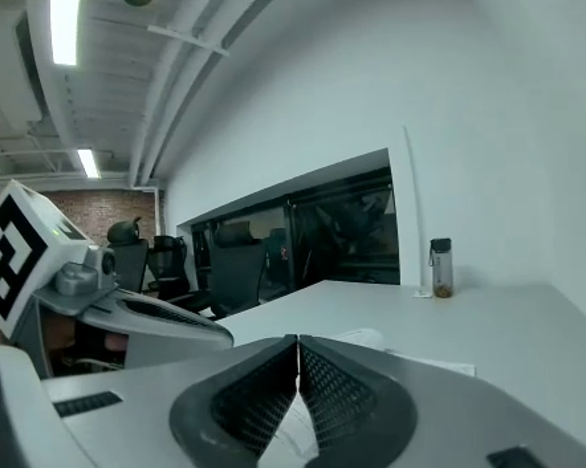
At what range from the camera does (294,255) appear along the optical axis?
5.455 feet

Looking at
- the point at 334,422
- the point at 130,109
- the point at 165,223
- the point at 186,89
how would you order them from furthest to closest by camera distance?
the point at 165,223 → the point at 130,109 → the point at 186,89 → the point at 334,422

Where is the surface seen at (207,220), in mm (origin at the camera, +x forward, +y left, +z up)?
(2843, 1265, 200)

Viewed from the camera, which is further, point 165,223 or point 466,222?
point 165,223

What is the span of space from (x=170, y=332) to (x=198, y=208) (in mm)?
2538

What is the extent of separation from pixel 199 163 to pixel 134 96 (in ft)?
4.105

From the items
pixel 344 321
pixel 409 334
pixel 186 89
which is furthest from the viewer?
pixel 186 89

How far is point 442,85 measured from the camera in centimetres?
61.5

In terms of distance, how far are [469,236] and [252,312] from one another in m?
0.861

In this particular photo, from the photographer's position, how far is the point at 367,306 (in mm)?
615

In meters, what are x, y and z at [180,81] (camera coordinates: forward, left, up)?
(1.415, 0.996, 1.365)

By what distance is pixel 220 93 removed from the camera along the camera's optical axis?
1.956 metres

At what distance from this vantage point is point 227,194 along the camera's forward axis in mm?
1810

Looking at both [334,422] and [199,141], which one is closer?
[334,422]

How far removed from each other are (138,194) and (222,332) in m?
4.971

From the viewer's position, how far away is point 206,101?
2.065 m

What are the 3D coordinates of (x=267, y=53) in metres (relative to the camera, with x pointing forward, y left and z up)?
(1.382, 0.222, 1.540)

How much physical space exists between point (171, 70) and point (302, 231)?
1779mm

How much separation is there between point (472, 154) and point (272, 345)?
2.996 feet

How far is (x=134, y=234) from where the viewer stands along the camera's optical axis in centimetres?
105.0

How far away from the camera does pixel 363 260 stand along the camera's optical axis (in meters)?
1.352

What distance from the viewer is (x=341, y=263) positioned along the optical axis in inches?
58.49

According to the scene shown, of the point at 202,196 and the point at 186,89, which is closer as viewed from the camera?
the point at 186,89
